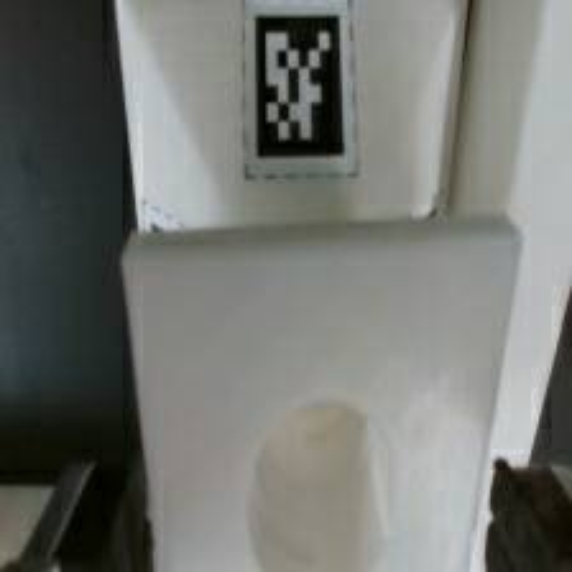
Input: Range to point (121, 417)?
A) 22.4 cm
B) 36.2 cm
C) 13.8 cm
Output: C
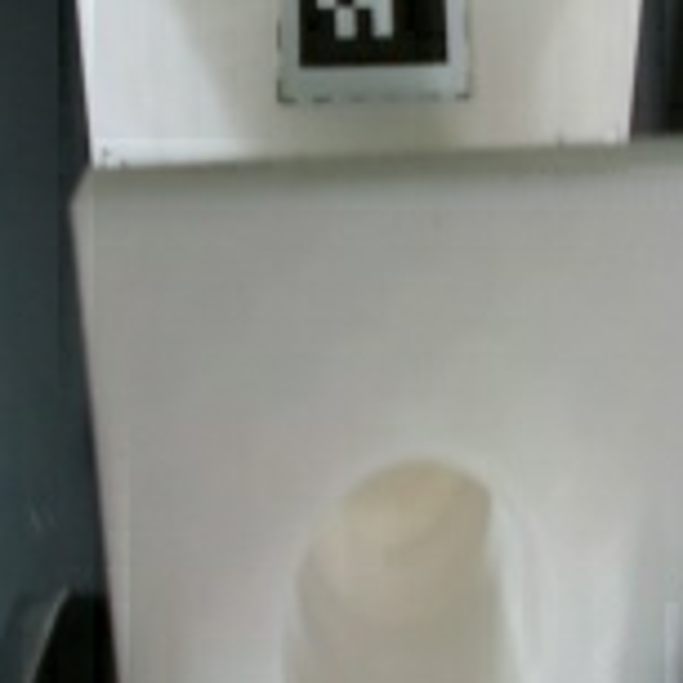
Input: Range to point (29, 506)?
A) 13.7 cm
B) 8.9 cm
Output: A
